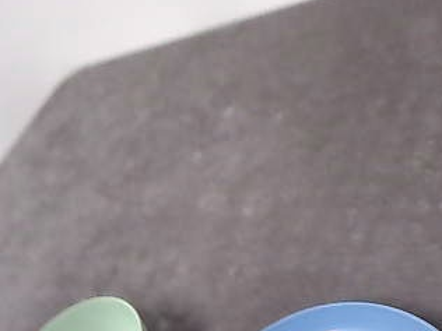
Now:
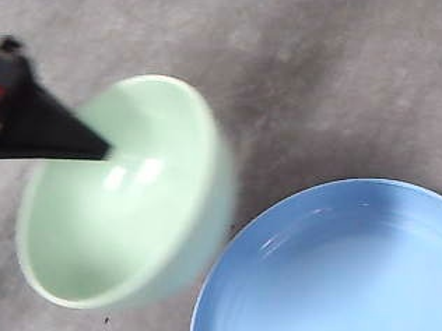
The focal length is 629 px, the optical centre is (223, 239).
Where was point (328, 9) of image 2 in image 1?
[282, 169]
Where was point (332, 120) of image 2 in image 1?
[296, 260]
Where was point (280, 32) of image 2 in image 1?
[243, 193]
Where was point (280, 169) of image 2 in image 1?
[255, 309]
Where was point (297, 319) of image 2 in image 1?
out of view
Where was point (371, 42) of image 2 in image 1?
[322, 191]
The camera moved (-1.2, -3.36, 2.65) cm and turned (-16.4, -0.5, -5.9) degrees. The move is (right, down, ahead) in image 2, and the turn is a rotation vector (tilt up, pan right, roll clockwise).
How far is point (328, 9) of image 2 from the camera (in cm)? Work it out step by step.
Match in image 1: (282, 169)
Lens distortion: small
With the camera's turn undone = (282, 169) rotated by (16.4, 0.5, 5.9) degrees = (309, -17)
Disparity in y = -17 - 9 = -26 px
Pixels from centre = -17 - 239 = -256 px
Depth = (focal length * move down - pixels from centre * move ahead) / disparity = (629 * (-3.36) - (-256) * 2.65) / (-26) = (-2113.44 - (-678.4)) / (-26) = -1435.04 / (-26) = 55.2 cm
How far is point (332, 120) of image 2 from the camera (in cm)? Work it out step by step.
Match in image 1: (296, 260)
Lens distortion: small
With the camera's turn undone = (296, 260) rotated by (16.4, 0.5, 5.9) degrees = (311, 85)
Disparity in y = 85 - 120 = -35 px
Pixels from centre = 85 - 239 = -154 px
Depth = (focal length * move down - pixels from centre * move ahead) / disparity = (629 * (-3.36) - (-154) * 2.65) / (-35) = (-2113.44 - (-408.1)) / (-35) = -1705.34 / (-35) = 48.7 cm
